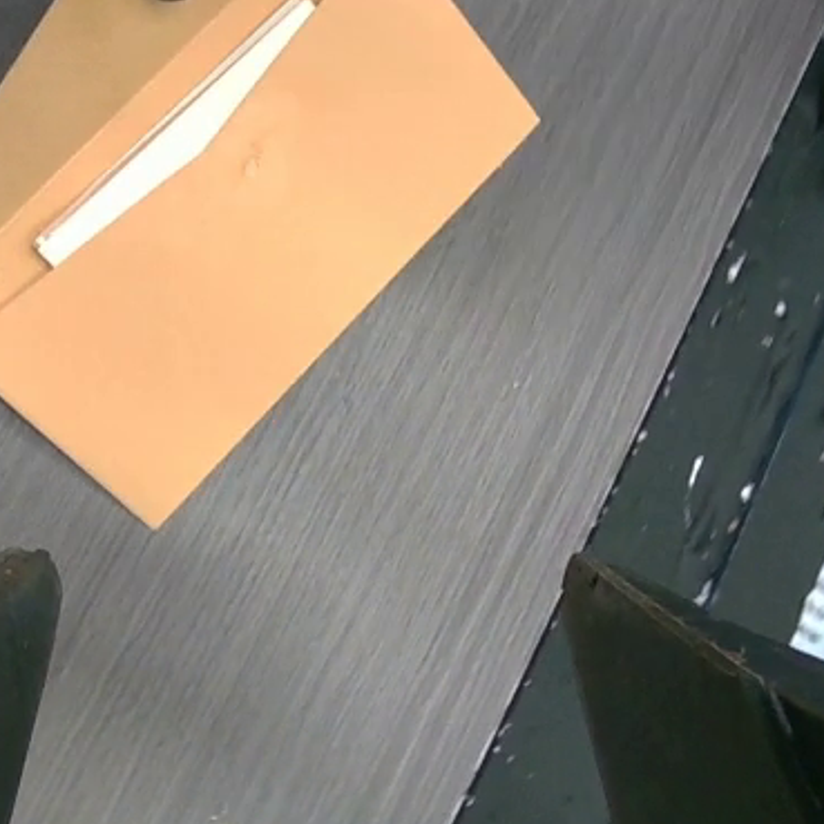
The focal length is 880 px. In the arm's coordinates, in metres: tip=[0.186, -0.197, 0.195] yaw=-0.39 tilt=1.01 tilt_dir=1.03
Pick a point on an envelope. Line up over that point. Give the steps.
Envelope: at (150, 345)
Spot straight below the gripper: (202, 562)
Gap right in the image: about -0.020 m
Gap up in the image: about 0.078 m
Image right, in the arm's axes = (cos(yaw), sin(yaw)) = (cos(-0.39), sin(-0.39)) = (0.925, -0.380)
Image up, in the arm's axes = (-sin(yaw), cos(yaw)) = (0.380, 0.925)
Move = gap right * image right + gap up * image up = -0.020 * (0.925, -0.380) + 0.078 * (0.380, 0.925) = (0.011, 0.080) m
Goal = tip + move = (0.186, -0.197) + (0.011, 0.080) = (0.197, -0.117) m
Length of the move = sqrt(0.011^2 + 0.080^2) = 0.081 m
Lined up to begin with (within 0.02 m)? 0.081 >= 0.02, so no
